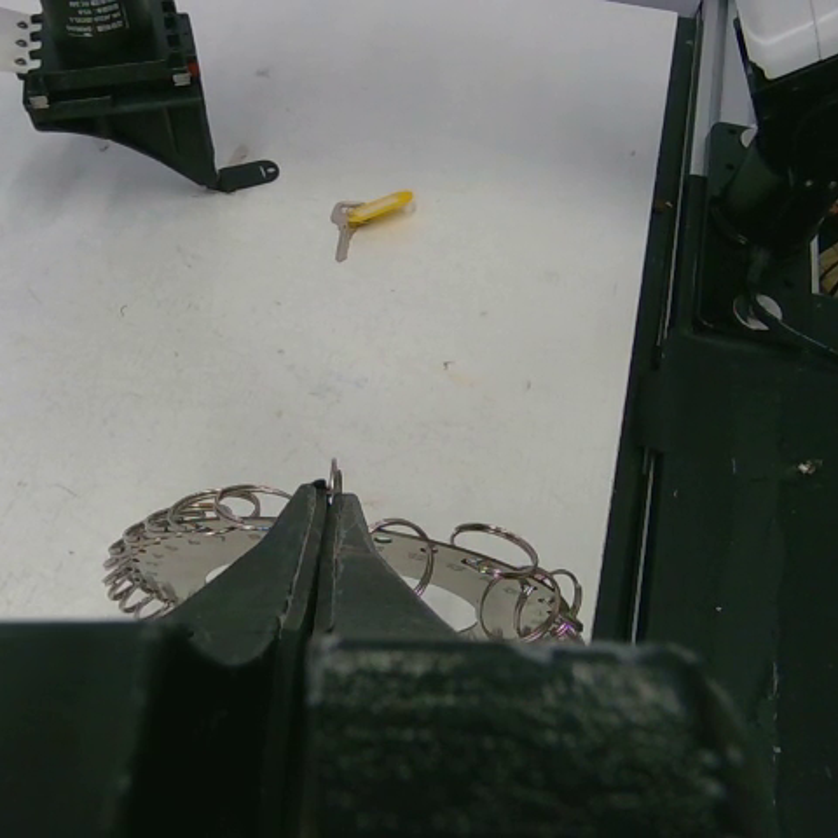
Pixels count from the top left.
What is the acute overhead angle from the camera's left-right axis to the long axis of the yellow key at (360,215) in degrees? roughly 26°
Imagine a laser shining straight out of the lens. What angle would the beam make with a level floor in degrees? roughly 60°
